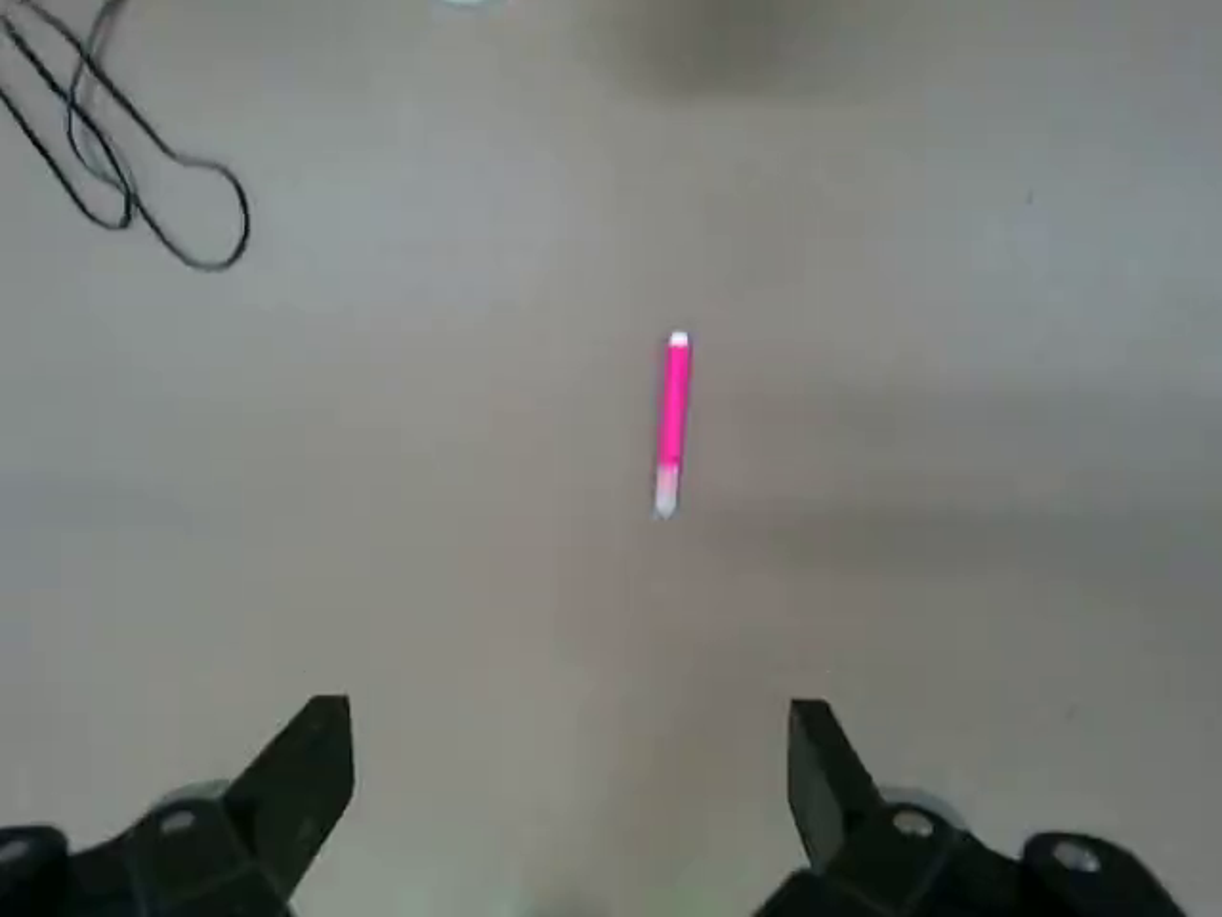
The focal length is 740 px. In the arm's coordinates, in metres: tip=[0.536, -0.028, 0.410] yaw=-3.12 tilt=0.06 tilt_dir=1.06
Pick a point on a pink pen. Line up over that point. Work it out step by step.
Pink pen: at (676, 377)
Spot straight below the gripper: (628, 438)
Error right in the image ≈ 0.035 m
Error up in the image ≈ 0.046 m
Image right, in the arm's axes = (cos(yaw), sin(yaw)) = (cos(-3.12), sin(-3.12)) = (-1.000, -0.022)
Image up, in the arm's axes = (-sin(yaw), cos(yaw)) = (0.022, -1.000)
Move = error right * image right + error up * image up = 0.035 * (-1.000, -0.022) + 0.046 * (0.022, -1.000) = (-0.034, -0.047) m
New position = tip + move = (0.536, -0.028) + (-0.034, -0.047) = (0.502, -0.075) m
Length of the move = sqrt((-0.034)^2 + (-0.047)^2) = 0.058 m
Lined up to begin with (within 0.02 m)? 0.058 >= 0.02, so no
